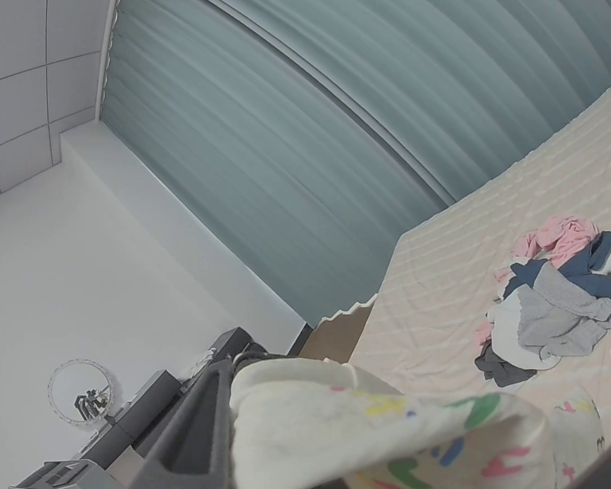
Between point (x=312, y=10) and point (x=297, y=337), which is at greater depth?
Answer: Point (x=297, y=337).
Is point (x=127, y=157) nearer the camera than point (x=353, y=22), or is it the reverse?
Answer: Point (x=353, y=22).
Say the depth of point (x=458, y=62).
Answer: Around 110 centimeters.
